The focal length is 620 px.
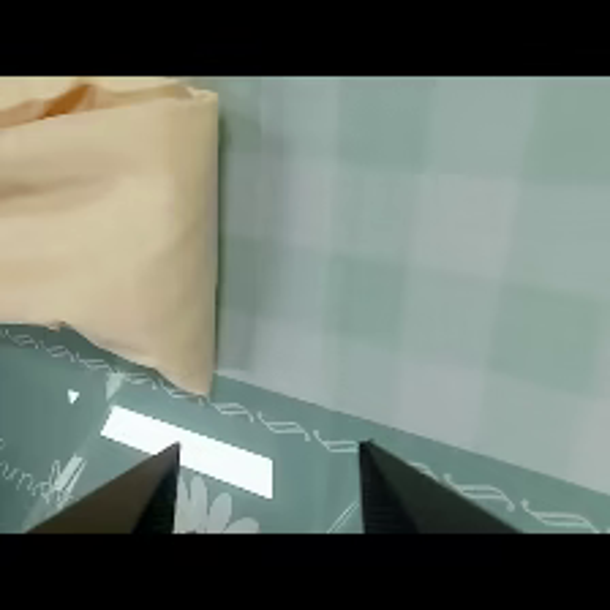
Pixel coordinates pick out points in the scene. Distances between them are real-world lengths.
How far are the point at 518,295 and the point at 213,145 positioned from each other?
153mm

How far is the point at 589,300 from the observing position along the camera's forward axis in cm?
23.7

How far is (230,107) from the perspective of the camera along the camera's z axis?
29.2cm

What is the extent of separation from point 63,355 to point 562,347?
1.008 ft

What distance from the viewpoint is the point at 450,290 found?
26.4cm

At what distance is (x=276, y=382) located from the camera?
33.2cm

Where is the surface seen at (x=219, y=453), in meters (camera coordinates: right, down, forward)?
(-0.027, 0.068, 0.371)

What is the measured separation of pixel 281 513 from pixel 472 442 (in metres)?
0.12

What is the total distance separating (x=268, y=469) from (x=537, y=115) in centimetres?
22.2

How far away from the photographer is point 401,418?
11.68 inches

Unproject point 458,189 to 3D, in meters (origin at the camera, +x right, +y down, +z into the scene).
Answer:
(0.078, -0.060, 0.250)

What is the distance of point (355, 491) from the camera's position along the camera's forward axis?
32.5cm

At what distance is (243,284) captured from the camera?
0.32 m

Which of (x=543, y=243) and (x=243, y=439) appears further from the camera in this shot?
(x=243, y=439)

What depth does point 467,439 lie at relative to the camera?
0.924 feet

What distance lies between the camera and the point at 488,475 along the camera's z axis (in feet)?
0.92

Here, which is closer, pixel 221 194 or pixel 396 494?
pixel 396 494

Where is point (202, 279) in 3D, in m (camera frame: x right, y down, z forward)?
(-0.031, -0.031, 0.315)

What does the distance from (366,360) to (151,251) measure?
11.6 cm

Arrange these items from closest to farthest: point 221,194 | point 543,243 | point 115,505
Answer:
1. point 115,505
2. point 543,243
3. point 221,194

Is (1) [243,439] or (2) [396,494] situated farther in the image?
(1) [243,439]

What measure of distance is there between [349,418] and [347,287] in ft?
0.22

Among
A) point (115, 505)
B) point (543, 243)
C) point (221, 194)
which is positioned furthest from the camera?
point (221, 194)
